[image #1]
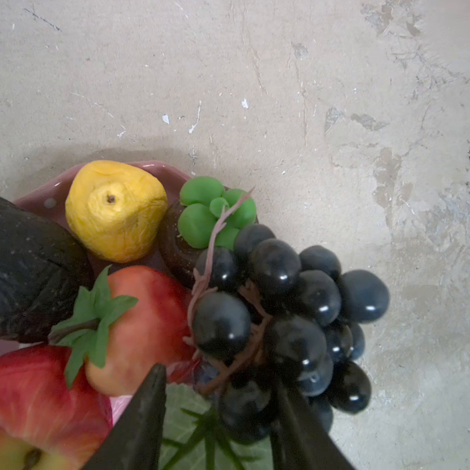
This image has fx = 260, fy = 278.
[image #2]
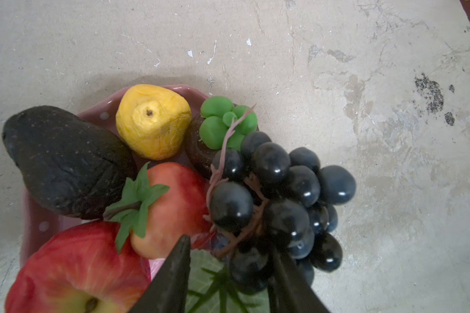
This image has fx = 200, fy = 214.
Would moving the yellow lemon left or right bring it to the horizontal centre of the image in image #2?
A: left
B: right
B
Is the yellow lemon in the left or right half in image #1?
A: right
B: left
B
